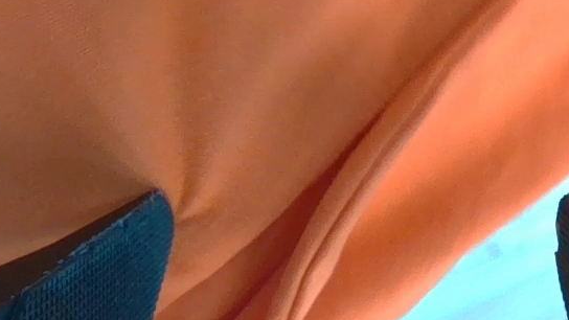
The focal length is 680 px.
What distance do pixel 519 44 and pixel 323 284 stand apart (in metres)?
0.088

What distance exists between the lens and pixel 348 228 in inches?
7.25

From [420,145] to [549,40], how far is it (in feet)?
0.161

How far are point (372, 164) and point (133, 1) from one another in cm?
7.7

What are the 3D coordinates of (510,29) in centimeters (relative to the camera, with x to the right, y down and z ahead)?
(6.1, -3.5, 17.6)

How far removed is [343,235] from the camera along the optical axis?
0.605 ft

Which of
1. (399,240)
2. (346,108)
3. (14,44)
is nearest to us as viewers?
(14,44)

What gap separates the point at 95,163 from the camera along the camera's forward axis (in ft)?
0.476

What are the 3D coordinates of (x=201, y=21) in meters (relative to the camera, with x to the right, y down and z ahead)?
(-0.016, -0.028, 0.138)

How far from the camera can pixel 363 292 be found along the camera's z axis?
0.207 m

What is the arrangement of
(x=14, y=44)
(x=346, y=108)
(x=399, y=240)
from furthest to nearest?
(x=399, y=240) → (x=346, y=108) → (x=14, y=44)

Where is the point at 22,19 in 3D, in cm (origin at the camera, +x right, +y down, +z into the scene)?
(-4.5, -2.5, 12.3)

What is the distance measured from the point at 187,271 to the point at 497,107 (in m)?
0.099

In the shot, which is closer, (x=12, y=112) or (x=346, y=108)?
(x=12, y=112)

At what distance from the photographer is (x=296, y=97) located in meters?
0.159

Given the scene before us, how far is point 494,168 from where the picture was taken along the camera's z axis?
208 millimetres

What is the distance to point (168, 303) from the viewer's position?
177 millimetres

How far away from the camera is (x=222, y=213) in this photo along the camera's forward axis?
16.8 cm

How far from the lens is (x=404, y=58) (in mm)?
168

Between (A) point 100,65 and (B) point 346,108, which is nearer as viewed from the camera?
(A) point 100,65

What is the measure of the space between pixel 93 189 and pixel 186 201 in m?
0.022

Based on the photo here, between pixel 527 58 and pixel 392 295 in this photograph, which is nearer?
pixel 527 58
